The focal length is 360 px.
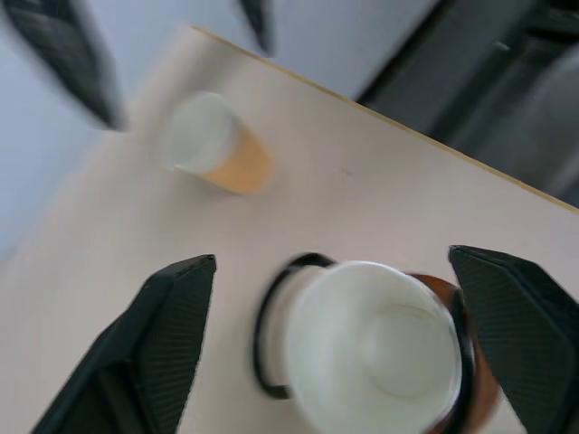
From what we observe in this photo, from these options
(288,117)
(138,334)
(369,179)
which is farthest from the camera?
(288,117)

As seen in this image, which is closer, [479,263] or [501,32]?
[479,263]

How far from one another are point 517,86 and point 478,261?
0.94 metres

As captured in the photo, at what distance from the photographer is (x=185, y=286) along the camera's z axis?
81 mm

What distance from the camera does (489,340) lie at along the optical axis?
0.275 feet

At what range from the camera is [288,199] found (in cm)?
31.0

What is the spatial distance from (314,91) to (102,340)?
1.017 ft

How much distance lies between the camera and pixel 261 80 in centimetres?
37.0

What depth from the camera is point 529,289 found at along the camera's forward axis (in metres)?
0.07

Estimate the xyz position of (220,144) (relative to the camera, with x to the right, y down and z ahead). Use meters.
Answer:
(-0.052, -0.056, 0.266)

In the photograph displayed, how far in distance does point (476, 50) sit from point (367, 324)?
918 mm

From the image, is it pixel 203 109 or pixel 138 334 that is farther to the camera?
pixel 203 109

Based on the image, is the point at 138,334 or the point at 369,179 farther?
the point at 369,179

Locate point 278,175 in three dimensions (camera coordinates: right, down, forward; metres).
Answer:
(-0.010, -0.039, 0.323)

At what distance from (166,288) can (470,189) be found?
0.748 ft

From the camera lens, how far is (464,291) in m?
0.10

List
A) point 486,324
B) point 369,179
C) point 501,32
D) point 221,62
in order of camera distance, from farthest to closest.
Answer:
point 501,32
point 221,62
point 369,179
point 486,324

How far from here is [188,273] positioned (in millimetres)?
84

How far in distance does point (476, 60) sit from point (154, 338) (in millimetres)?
1024

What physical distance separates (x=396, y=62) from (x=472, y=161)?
778 millimetres

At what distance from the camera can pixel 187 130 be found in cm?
29.3

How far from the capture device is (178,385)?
0.237 feet

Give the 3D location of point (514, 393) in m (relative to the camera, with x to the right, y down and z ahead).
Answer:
(0.048, 0.037, 0.075)
